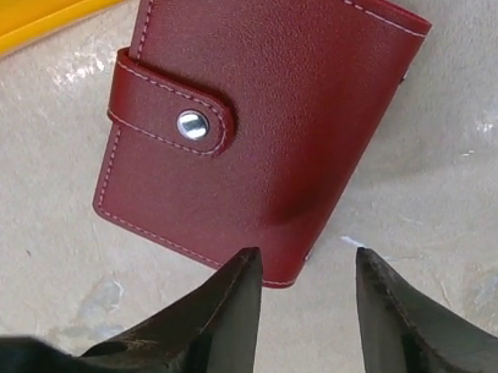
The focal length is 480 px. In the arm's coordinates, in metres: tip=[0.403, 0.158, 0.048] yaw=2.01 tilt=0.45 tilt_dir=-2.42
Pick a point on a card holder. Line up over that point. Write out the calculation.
Card holder: pixel (262, 67)
Where the gripper would land: (314, 231)
Offset right in the picture: about -0.013 m
Offset up in the picture: about 0.057 m
Picture right, in the arm's axes = (cos(yaw), sin(yaw)) = (cos(2.01), sin(2.01)) = (-0.425, 0.905)
Picture up, in the arm's axes = (-sin(yaw), cos(yaw)) = (-0.905, -0.425)
Move = offset right * picture right + offset up * picture up = -0.013 * (-0.425, 0.905) + 0.057 * (-0.905, -0.425) = (-0.046, -0.036) m
Goal = tip + move = (0.403, 0.158) + (-0.046, -0.036) = (0.357, 0.122) m
Length of the move = sqrt((-0.046)^2 + (-0.036)^2) = 0.058 m
Lined up before moving (within 0.02 m)? 0.058 >= 0.02, so no
